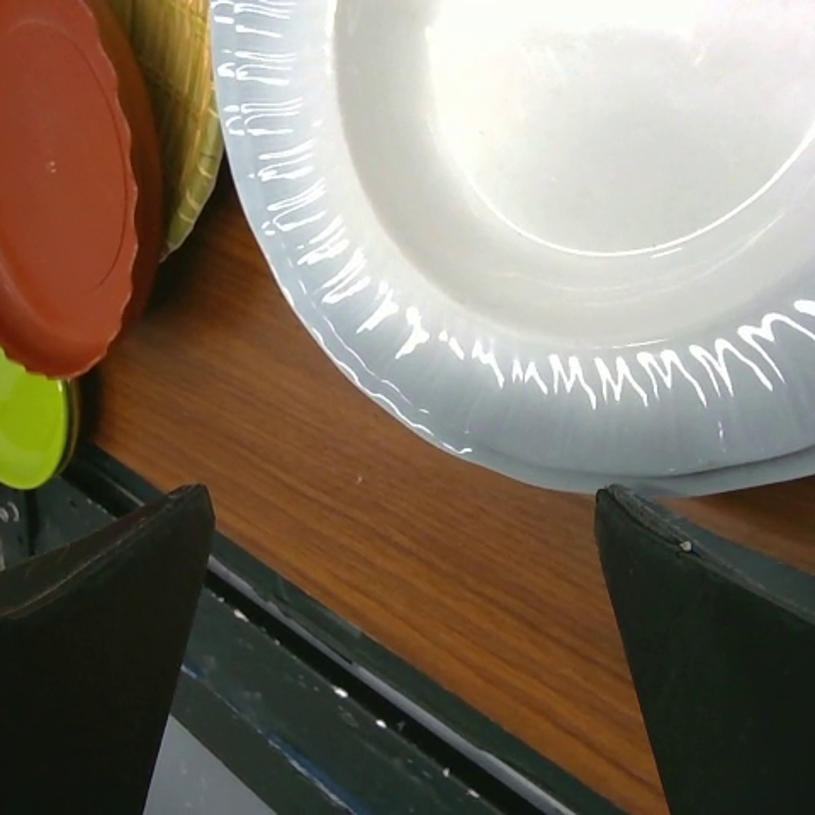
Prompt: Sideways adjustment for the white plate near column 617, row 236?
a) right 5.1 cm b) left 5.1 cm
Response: a

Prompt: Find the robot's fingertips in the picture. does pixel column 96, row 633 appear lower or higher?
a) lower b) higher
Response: a

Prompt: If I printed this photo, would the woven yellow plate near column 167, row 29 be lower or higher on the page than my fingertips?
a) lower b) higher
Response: b

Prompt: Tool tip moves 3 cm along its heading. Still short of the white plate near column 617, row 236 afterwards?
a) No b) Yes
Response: b

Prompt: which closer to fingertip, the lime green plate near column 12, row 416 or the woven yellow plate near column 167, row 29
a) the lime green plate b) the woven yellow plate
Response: b

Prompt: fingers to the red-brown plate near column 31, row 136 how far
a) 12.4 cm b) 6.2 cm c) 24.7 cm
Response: c

